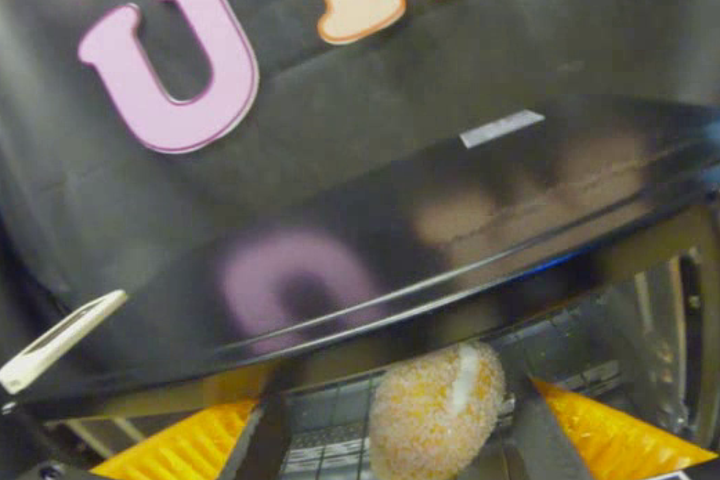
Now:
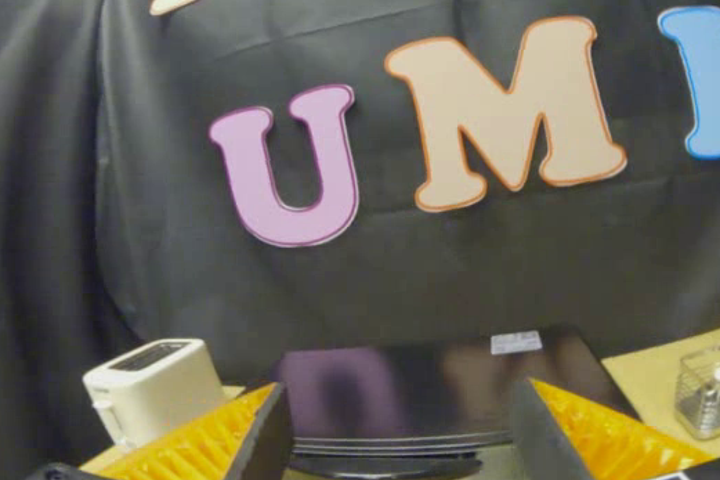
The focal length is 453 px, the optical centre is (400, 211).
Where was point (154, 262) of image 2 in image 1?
[64, 221]
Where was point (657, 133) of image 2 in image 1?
out of view
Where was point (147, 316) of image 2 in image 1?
[79, 290]
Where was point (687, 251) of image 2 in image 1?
[670, 42]
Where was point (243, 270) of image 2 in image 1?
[158, 197]
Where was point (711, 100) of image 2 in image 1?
out of view
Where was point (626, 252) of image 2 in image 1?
[600, 51]
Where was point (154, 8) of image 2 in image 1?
out of view
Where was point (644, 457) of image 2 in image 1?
on the gripper
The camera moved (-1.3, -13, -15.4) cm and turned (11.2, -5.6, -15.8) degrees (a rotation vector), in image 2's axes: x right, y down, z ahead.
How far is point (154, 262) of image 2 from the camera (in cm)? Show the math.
In image 1: (64, 221)
Lens distortion: too large to triangulate
Depth by eye ≈ 86.9 cm
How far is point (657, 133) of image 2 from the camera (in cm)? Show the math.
In image 1: out of view, so can't triangulate
Depth by eye ≈ 65.3 cm
